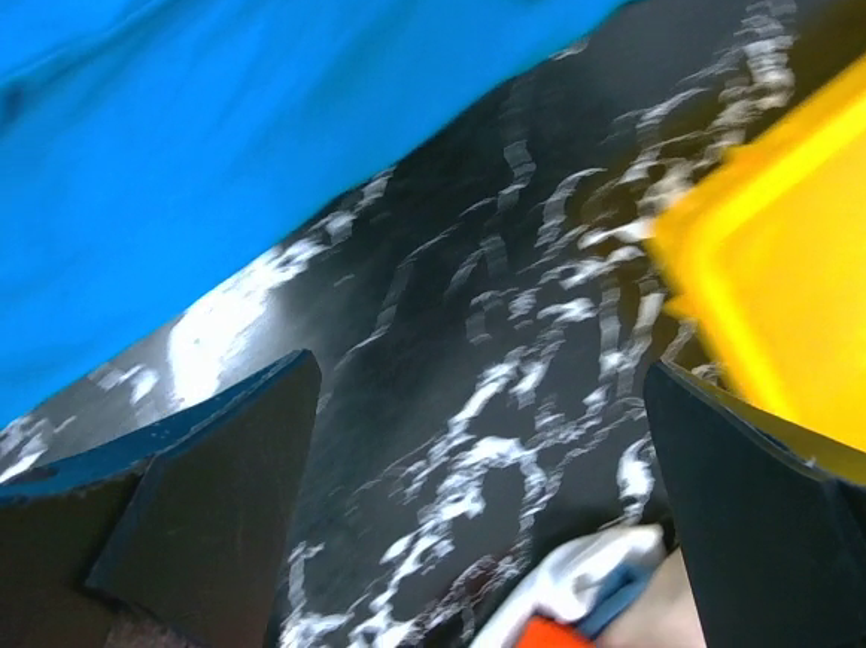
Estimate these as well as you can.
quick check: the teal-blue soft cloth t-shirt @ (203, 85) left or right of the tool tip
That's left.
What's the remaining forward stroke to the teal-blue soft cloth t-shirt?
The teal-blue soft cloth t-shirt is 11.0 centimeters ahead.
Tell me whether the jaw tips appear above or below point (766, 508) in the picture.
The jaw tips appear above point (766, 508) in the picture.
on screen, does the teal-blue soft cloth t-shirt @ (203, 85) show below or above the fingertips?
In the image, the teal-blue soft cloth t-shirt @ (203, 85) is above the fingertips.
